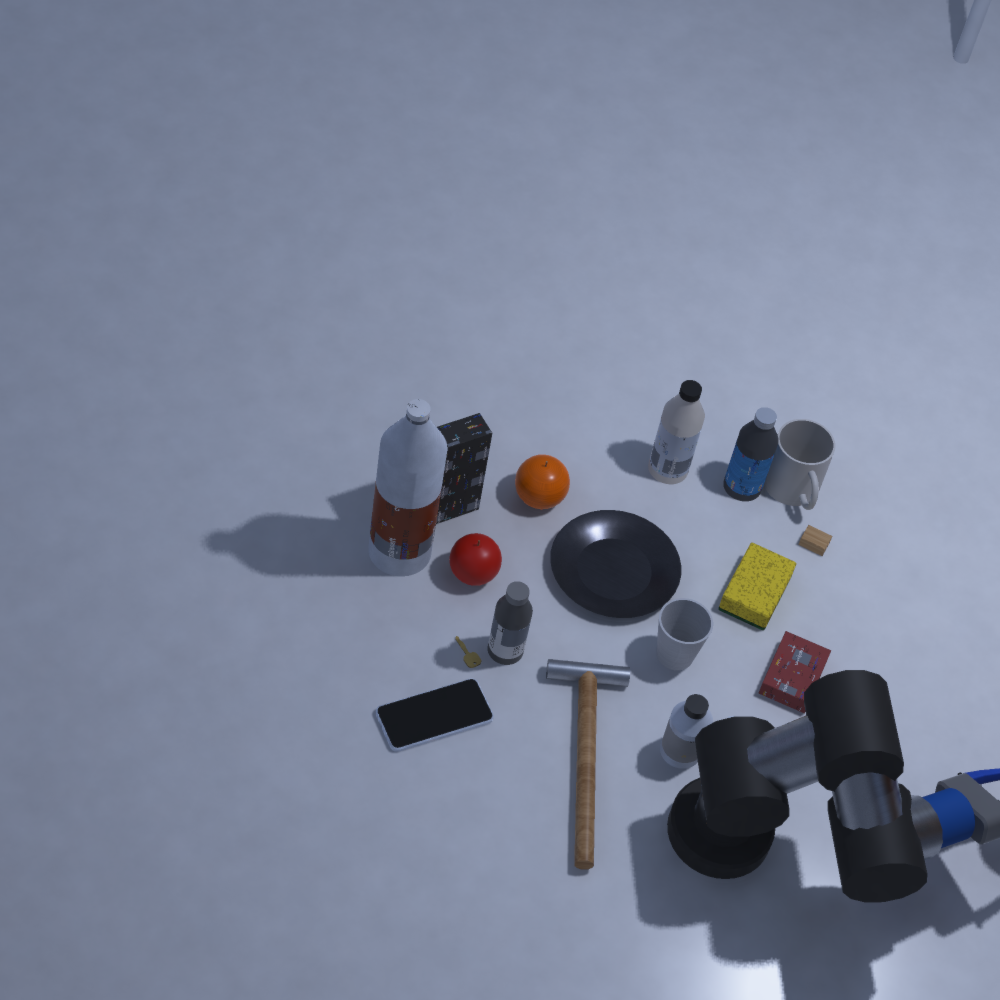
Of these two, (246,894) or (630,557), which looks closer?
(246,894)

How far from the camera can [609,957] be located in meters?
2.608

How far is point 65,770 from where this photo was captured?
267.7cm

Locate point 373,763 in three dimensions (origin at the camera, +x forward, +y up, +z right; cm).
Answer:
(273.5, -34.0, -16.3)

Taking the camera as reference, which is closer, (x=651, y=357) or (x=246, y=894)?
(x=246, y=894)

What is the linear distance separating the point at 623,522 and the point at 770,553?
0.211 metres

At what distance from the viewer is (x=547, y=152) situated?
3.461 meters

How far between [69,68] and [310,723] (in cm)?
129.3

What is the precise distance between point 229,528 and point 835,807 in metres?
0.925

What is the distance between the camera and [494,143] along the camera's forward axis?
345.9 centimetres

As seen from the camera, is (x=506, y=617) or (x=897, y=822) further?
(x=506, y=617)

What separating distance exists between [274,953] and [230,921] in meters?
0.068

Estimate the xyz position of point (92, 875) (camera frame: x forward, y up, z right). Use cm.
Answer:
(259.5, -46.0, -49.9)

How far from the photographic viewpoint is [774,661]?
2870 millimetres

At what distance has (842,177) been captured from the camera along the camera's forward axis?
3506 millimetres

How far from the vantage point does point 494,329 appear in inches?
126.50

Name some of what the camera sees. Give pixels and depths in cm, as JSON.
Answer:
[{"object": "bottle", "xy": [752, 457], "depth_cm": 298.8}]

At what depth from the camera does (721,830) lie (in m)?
2.607
